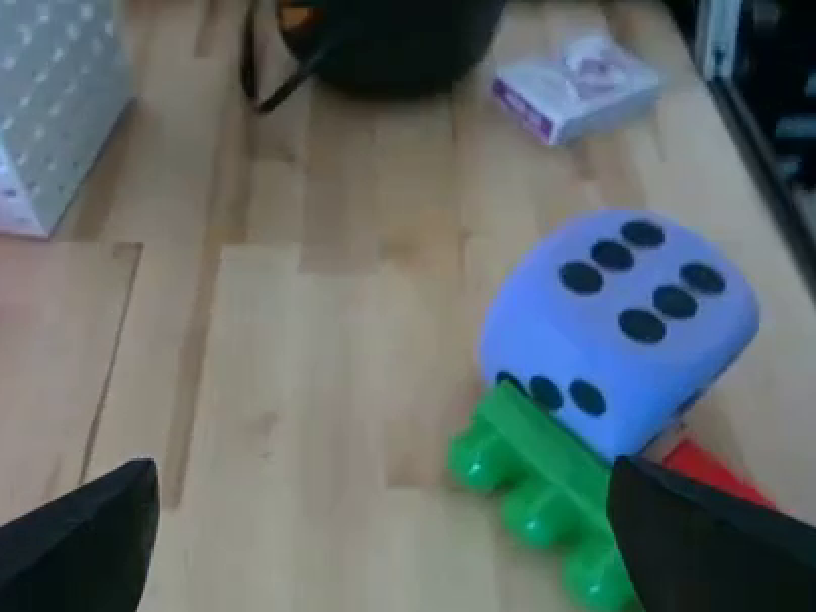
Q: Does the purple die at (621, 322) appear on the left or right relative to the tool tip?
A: Easy: right.
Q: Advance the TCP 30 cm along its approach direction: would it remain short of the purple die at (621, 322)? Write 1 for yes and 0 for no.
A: 0
